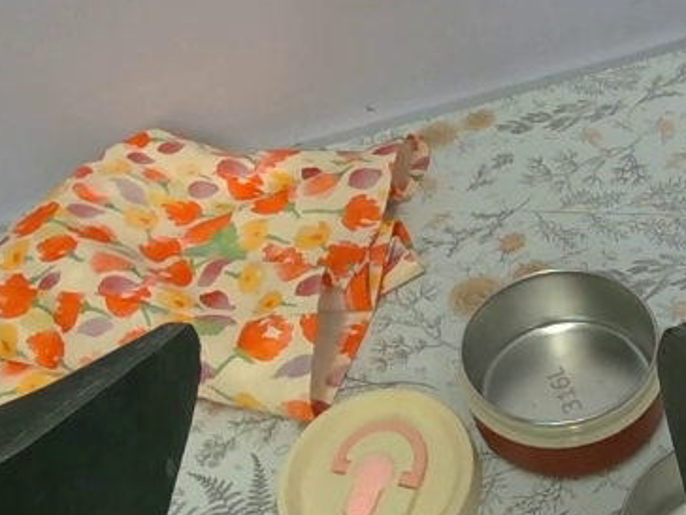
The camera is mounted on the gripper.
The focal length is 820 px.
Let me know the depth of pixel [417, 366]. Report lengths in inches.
20.9 inches
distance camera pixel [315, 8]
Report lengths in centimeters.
70.3 centimeters
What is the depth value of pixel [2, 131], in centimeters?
77.9 centimeters
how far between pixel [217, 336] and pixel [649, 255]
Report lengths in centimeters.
29.4 centimeters
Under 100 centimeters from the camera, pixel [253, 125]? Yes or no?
yes
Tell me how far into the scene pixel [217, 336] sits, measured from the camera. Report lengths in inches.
21.6 inches
